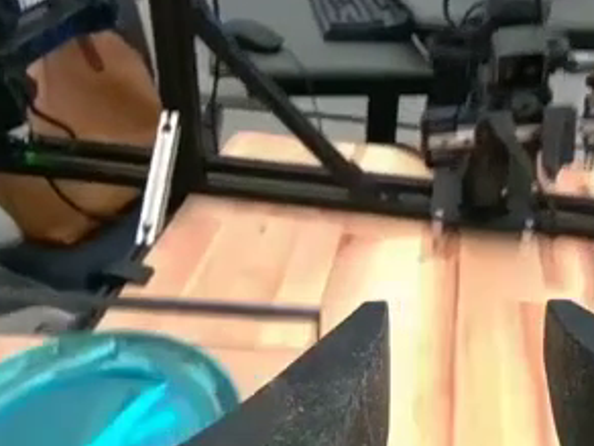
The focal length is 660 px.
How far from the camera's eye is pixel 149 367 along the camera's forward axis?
1.256 ft

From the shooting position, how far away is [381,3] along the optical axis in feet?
4.02

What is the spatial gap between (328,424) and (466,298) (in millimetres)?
633

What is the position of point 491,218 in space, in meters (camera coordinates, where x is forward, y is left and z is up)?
(0.763, -0.231, 0.005)

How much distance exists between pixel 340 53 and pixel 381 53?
68 mm

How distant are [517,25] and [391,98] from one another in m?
0.48

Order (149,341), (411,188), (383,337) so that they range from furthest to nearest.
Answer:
(411,188), (149,341), (383,337)

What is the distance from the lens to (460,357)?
0.60m

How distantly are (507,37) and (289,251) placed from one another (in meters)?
0.33

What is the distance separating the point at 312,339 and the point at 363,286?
9.3cm

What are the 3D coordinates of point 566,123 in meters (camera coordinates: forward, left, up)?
(0.540, -0.232, 0.086)

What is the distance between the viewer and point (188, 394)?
36.7 centimetres

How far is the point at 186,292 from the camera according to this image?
687 millimetres

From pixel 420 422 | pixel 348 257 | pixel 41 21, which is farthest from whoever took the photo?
pixel 41 21

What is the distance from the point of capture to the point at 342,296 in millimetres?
679

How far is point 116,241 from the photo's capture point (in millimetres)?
1151

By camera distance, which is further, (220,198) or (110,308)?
(220,198)

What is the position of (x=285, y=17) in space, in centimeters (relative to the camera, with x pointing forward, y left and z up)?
(123.2, 1.6, 37.7)

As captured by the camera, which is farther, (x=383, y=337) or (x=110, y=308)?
(x=110, y=308)

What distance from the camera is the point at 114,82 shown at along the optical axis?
1317mm

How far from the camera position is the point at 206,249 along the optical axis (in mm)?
749

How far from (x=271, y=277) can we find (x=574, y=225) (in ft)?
1.21

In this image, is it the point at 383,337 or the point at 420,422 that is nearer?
the point at 383,337
